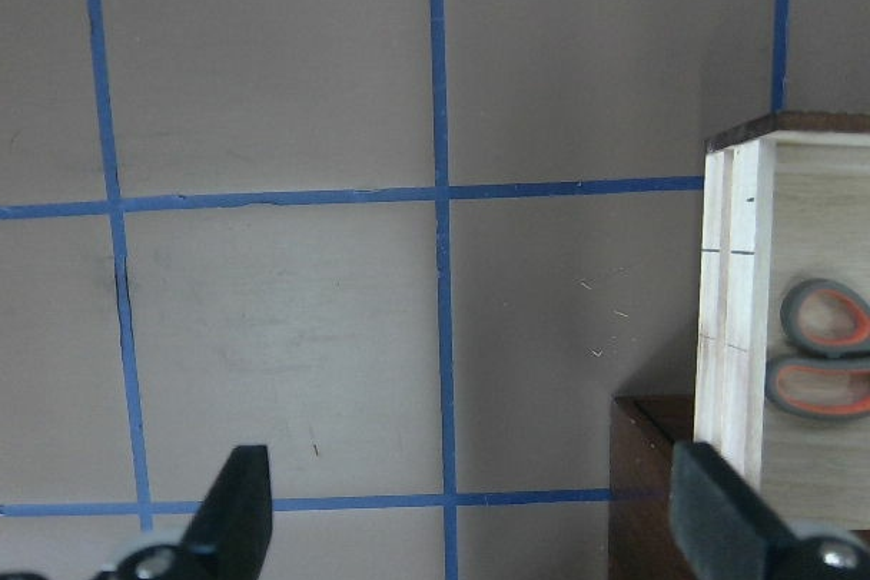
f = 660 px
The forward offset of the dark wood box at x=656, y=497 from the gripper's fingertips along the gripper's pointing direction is 9.4 in.
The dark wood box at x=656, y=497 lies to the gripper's right.
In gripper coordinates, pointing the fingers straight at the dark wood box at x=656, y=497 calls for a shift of 5.4 in to the right and 4.4 in down.
